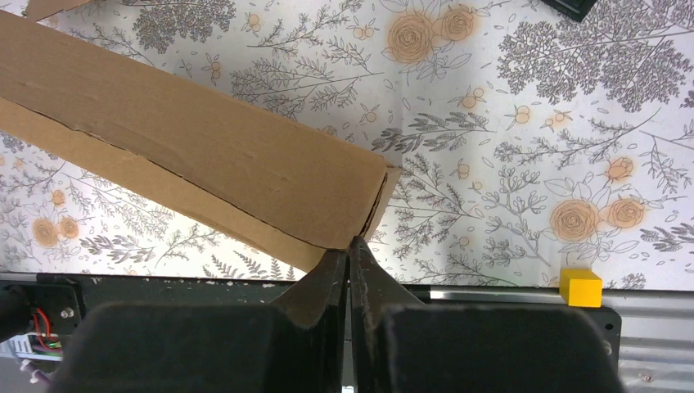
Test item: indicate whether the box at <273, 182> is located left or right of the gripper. Left!
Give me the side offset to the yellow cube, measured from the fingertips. I'd say 19.9 centimetres right.
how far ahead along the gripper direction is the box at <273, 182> Estimated 1.7 centimetres.
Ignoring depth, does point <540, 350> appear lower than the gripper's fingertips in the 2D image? Yes.
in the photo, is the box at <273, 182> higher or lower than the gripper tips In the photo, the box at <273, 182> appears higher than the gripper tips.
